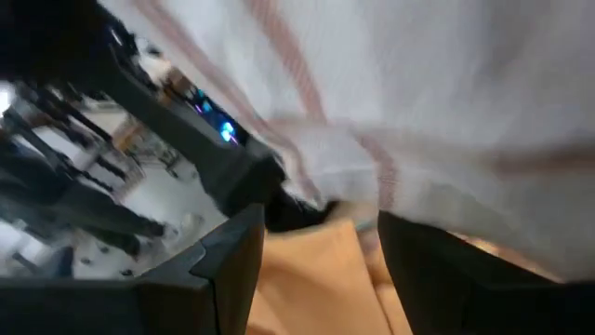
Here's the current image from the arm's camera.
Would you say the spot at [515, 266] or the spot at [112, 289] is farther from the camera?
The spot at [515, 266]
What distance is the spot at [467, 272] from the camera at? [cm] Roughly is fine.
~6 centimetres
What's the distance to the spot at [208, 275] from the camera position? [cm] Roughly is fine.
~6 centimetres
